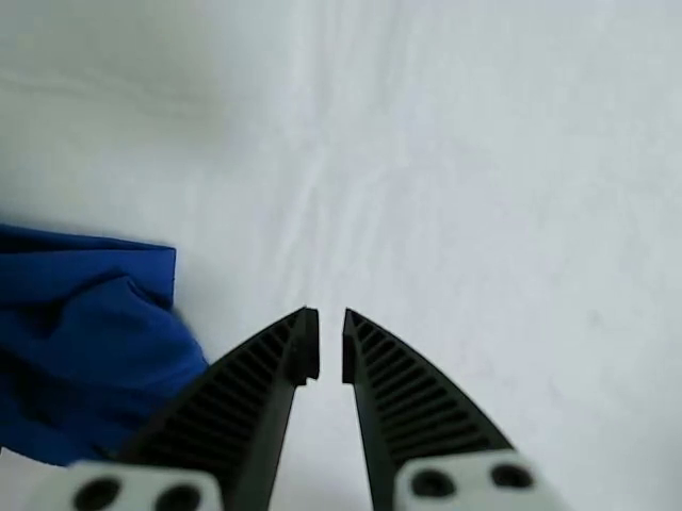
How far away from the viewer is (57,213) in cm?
17.2

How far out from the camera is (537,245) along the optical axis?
179mm

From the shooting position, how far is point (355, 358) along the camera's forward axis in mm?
116

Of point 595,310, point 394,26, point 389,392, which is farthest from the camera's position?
point 595,310

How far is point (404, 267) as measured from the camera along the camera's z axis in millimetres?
183

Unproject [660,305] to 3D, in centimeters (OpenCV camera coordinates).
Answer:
(12.5, 2.0, 19.0)

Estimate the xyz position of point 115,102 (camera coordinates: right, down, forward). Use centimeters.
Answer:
(-7.4, -4.9, 15.7)

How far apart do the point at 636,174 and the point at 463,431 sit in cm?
12.9

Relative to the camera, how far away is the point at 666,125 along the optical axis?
16.2cm

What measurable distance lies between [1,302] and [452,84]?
16.4 cm

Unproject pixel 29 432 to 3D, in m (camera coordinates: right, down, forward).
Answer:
(-0.121, 0.069, 0.186)

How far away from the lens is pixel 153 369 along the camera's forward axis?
0.174 meters

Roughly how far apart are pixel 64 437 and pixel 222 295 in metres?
0.087

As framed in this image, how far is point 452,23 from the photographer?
0.149m

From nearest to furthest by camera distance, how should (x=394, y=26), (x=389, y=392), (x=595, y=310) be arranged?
(x=389, y=392) < (x=394, y=26) < (x=595, y=310)

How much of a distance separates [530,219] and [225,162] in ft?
0.362

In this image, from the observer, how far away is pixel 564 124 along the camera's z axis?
0.161 metres

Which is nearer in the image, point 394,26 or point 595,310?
point 394,26

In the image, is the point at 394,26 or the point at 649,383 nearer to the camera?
the point at 394,26

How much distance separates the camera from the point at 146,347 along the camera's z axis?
172 millimetres

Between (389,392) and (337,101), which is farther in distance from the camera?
(337,101)

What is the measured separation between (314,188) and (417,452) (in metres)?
0.107

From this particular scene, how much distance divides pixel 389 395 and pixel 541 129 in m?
0.112
